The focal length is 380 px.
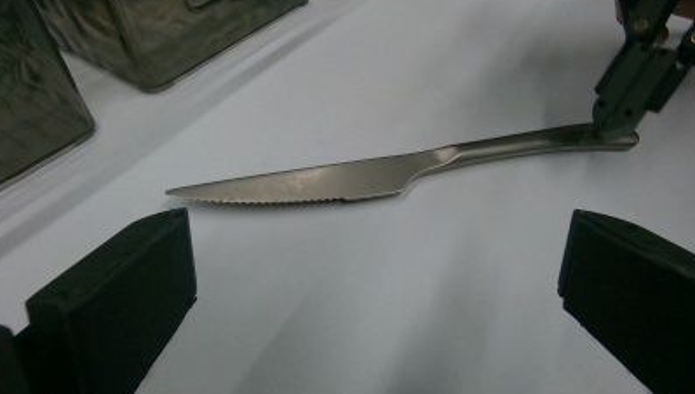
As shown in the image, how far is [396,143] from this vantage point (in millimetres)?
183

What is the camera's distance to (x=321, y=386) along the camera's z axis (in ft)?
0.366

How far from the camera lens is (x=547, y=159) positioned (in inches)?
7.21

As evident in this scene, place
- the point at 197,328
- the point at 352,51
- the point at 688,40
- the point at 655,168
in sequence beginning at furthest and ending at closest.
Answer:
the point at 352,51, the point at 655,168, the point at 688,40, the point at 197,328

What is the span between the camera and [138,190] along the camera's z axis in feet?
0.511

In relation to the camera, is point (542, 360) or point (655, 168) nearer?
point (542, 360)

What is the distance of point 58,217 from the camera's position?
14.5 cm

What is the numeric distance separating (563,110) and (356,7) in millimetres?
161

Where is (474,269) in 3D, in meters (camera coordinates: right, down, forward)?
(0.047, 0.027, 0.141)

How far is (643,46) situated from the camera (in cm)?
15.2

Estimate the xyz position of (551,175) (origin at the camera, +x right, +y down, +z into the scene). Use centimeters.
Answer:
(9.5, -1.0, 17.7)

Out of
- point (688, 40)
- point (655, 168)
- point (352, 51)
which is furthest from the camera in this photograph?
point (352, 51)

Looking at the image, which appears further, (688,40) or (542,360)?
(688,40)

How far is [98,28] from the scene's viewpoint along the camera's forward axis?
179 millimetres

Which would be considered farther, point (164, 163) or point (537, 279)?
point (164, 163)

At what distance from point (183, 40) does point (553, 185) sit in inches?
7.76

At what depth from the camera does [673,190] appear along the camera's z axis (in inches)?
6.93

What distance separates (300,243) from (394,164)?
5.7cm

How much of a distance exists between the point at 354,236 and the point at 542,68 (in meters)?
0.179

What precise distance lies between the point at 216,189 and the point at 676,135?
23.8cm

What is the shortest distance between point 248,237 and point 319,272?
0.102 feet

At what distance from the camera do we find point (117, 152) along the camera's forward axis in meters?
0.169

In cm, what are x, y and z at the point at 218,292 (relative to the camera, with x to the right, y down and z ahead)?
(-4.4, 3.3, 12.9)
